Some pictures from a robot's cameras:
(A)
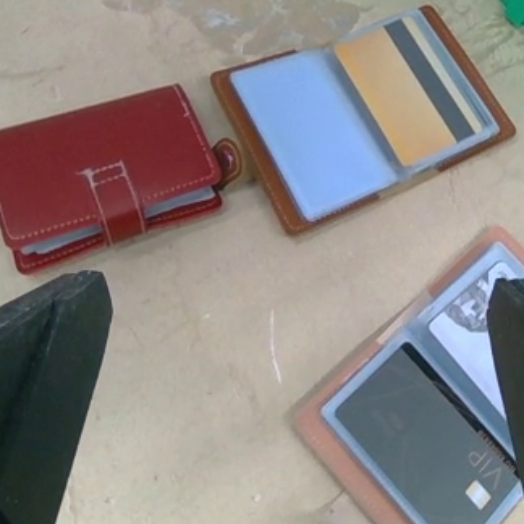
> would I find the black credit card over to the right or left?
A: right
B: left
A: right
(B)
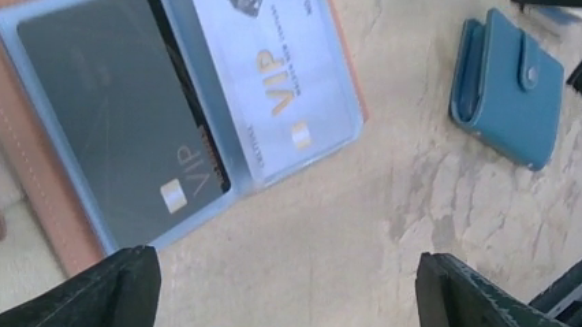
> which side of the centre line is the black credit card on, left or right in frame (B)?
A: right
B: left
B: left
